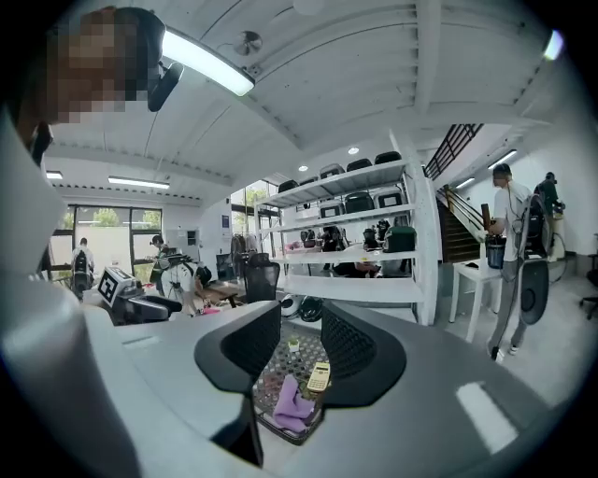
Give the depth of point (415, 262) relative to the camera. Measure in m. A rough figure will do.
1.4

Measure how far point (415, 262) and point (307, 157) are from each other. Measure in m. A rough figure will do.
2.3

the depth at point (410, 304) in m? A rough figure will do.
1.5

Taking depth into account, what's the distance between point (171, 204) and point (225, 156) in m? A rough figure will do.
2.9

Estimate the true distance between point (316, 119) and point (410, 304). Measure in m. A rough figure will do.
2.9

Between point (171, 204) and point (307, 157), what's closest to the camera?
point (307, 157)

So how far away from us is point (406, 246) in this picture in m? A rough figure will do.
1.1

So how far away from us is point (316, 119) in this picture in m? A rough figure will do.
1.7

